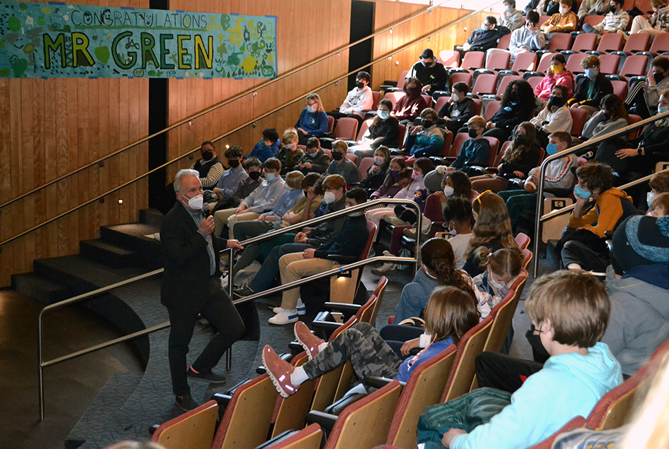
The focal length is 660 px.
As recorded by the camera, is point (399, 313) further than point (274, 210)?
No

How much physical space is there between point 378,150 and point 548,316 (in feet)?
15.2

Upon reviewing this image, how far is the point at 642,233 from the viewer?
2535 millimetres

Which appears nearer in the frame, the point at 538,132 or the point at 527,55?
the point at 538,132

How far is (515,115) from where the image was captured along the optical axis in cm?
647

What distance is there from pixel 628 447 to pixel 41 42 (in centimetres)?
732

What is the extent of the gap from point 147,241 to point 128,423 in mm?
3773

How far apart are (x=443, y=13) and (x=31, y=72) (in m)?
6.03

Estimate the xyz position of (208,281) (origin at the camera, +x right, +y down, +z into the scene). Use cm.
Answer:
(-66, 30, 344)

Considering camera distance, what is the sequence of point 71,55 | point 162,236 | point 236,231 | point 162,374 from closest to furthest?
point 162,236, point 162,374, point 236,231, point 71,55

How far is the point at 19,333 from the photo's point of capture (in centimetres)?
564

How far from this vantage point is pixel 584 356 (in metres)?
1.66

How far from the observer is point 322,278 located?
4.49 meters

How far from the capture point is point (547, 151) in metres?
5.47

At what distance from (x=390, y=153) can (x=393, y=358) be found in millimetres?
4408

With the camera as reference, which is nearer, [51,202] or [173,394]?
[173,394]

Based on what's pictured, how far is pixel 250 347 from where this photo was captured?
4.37 meters

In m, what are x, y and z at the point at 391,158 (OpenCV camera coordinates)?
(0.57, -0.66, 6.54)

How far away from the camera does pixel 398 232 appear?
16.9 feet

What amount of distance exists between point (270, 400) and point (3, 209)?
17.3 feet

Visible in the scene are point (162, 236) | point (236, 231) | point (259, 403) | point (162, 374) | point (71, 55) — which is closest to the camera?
point (259, 403)

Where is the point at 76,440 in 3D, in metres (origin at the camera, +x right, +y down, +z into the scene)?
(-1.26, 1.05, 3.21)

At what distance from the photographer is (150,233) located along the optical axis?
23.4 ft
